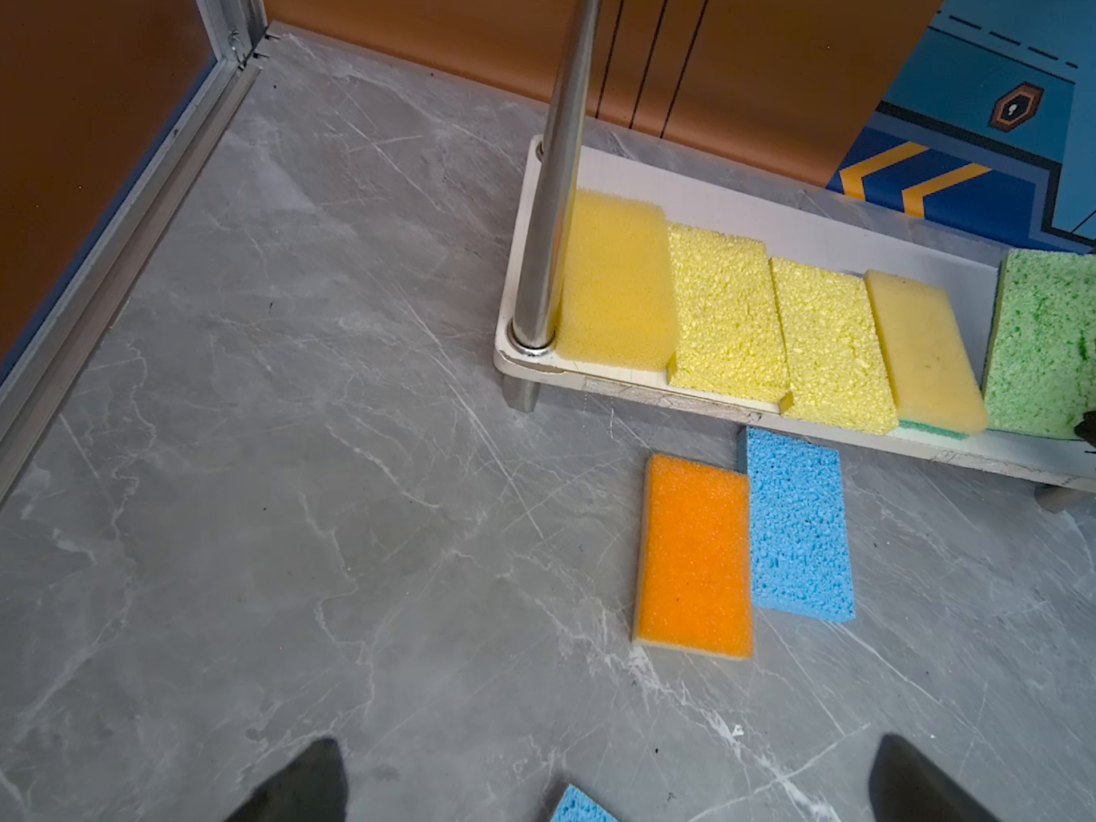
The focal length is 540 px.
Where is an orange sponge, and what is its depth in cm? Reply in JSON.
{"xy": [691, 594], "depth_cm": 32.3}
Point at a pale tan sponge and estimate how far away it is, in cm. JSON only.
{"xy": [617, 327], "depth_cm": 30.8}
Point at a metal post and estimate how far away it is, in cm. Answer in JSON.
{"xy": [537, 307], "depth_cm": 28.9}
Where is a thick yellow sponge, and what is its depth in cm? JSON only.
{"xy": [729, 357], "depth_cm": 33.2}
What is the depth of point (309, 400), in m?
0.337
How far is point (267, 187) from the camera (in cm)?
40.0
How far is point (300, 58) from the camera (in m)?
0.469
